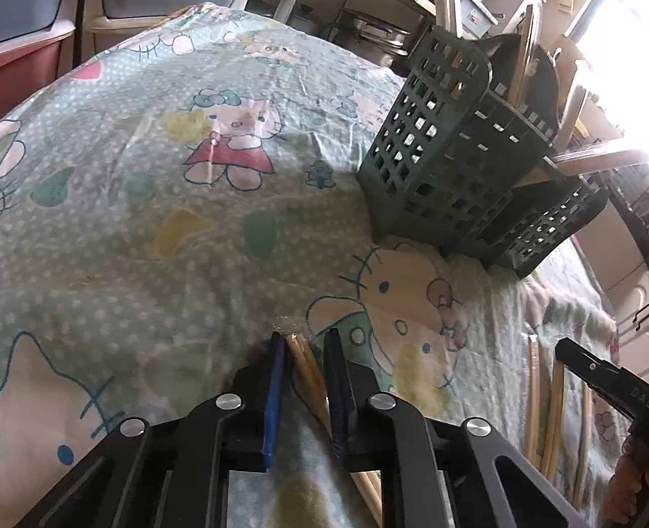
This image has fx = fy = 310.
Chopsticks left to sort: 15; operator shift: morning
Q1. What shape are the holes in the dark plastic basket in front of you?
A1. Square

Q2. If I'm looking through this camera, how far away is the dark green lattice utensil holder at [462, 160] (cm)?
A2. 14.5

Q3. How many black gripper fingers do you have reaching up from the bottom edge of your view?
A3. Two

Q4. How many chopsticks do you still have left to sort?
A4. 15 chopsticks

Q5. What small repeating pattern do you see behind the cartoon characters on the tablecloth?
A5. White polka dots

